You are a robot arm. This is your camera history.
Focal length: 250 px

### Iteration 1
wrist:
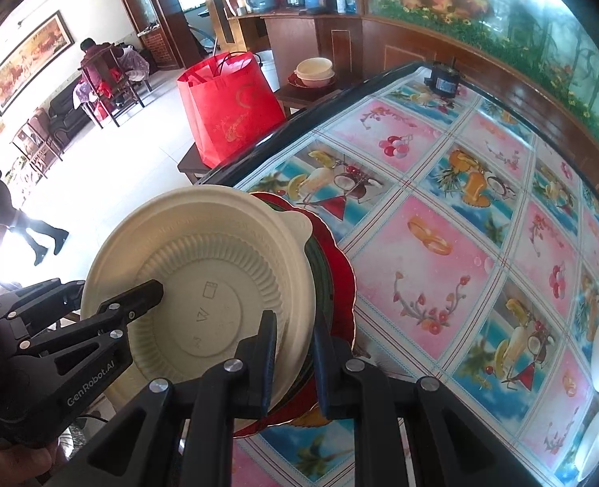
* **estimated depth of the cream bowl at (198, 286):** 6.1 inches
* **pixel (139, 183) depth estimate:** 55.5 inches
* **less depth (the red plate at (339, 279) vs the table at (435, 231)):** The red plate

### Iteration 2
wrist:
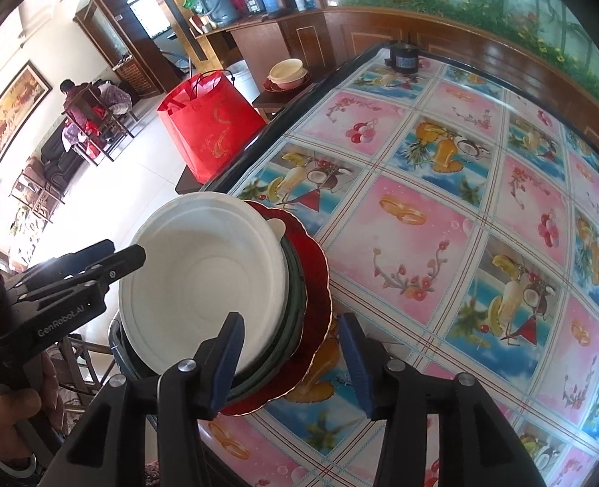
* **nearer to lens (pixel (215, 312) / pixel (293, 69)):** Pixel (215, 312)
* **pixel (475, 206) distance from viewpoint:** 8.8 inches

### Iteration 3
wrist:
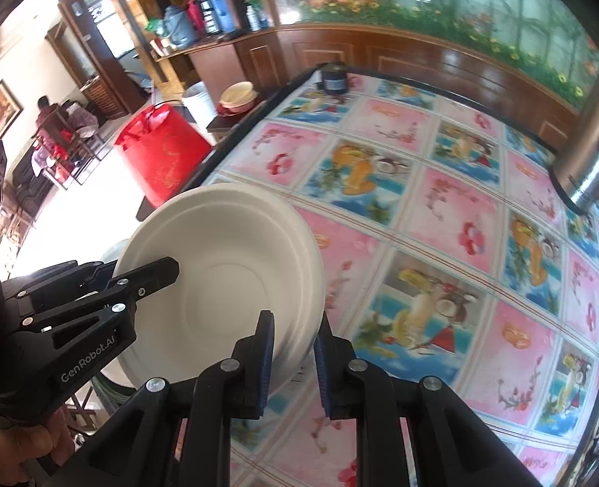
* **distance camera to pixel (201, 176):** 14.9 inches

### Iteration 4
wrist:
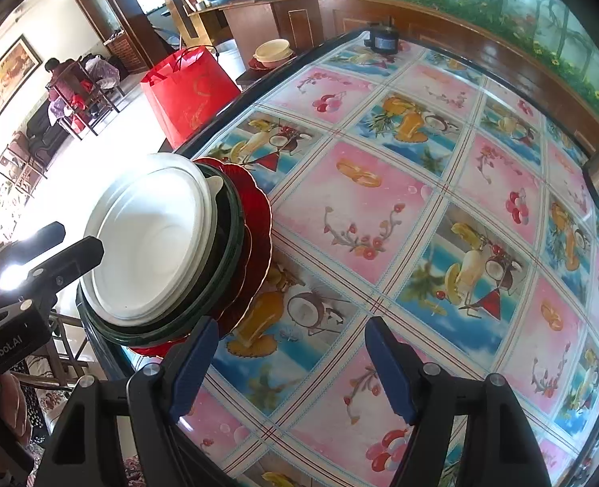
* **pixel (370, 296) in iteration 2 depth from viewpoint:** 8.5 inches
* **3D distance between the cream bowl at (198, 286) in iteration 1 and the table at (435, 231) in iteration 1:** 8.8 inches
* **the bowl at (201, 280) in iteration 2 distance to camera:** 8.5 inches
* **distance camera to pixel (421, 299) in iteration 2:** 8.0 inches
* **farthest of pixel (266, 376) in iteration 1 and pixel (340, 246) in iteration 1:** Pixel (340, 246) in iteration 1
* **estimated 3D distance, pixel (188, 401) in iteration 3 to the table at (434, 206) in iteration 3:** 12.5 inches
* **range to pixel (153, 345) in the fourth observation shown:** 5.3 inches
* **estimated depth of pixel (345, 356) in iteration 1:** 3.3 inches
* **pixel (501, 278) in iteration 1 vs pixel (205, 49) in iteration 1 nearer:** Pixel (501, 278) in iteration 1
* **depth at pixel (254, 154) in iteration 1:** 11.9 inches
